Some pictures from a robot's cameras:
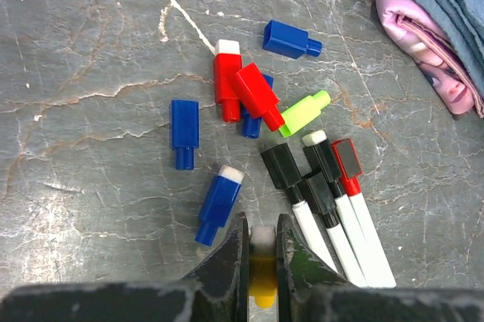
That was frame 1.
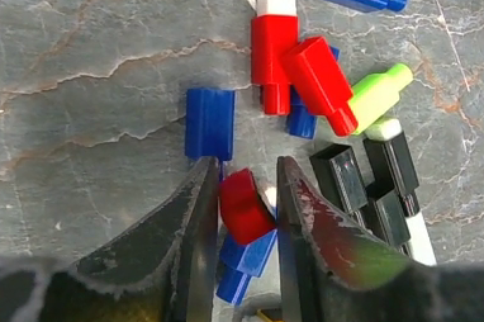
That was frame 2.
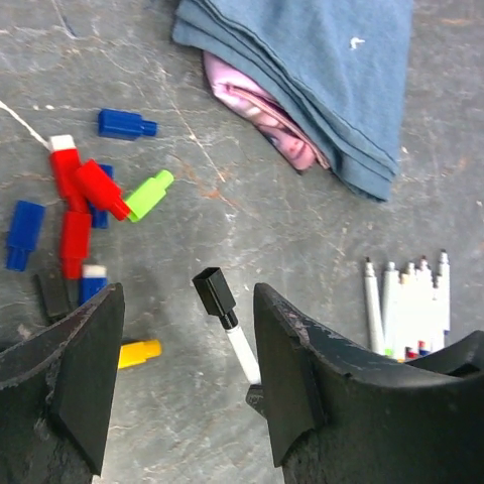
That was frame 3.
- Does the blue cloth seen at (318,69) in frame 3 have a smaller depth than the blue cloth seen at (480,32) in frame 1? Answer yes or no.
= no
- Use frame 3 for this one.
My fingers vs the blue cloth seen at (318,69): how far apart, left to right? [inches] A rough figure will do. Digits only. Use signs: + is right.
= +4
